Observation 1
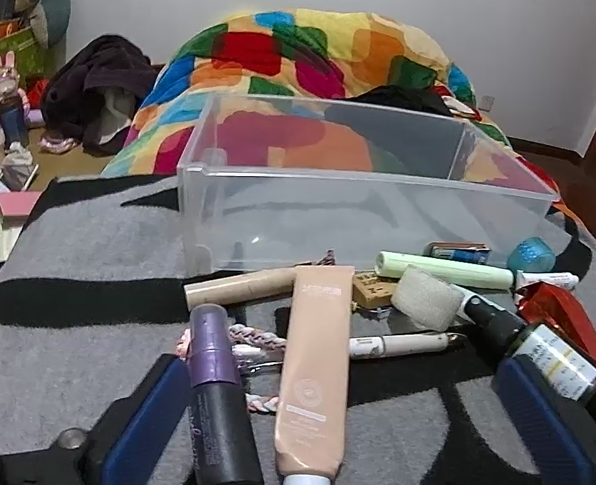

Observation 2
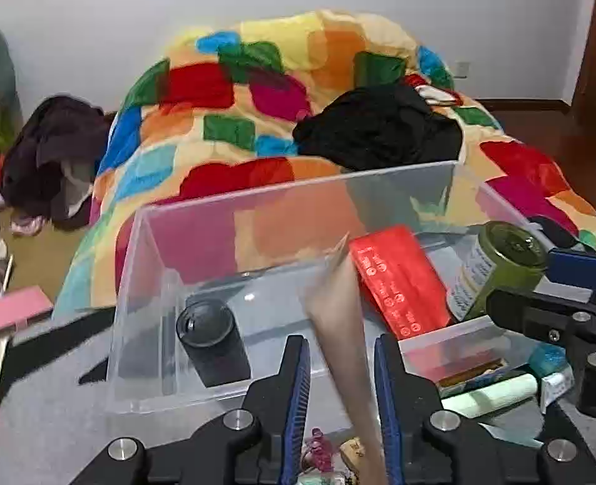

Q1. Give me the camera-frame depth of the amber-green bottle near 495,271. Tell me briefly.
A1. That's 164 millimetres.

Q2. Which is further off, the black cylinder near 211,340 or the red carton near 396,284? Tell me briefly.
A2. The farther one is the red carton.

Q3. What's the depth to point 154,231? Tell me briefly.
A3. Somewhere near 269 millimetres.

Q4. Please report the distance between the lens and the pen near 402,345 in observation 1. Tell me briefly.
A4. 193 millimetres, roughly.

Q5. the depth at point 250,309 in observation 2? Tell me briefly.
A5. Its depth is about 279 millimetres.

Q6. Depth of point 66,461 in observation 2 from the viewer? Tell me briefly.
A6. 179 millimetres or so.

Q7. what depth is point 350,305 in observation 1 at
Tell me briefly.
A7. Estimated at 195 millimetres.

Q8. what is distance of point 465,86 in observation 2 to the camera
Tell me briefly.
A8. Point 465,86 in observation 2 sits about 1847 millimetres away.

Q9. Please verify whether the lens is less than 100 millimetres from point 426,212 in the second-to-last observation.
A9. no

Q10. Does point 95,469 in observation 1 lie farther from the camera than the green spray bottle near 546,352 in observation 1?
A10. no

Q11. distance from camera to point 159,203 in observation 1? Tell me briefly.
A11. Maybe 282 millimetres.

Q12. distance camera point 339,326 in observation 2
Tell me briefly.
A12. The camera is 121 millimetres from point 339,326 in observation 2.

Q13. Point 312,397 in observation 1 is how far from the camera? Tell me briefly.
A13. Somewhere near 154 millimetres.

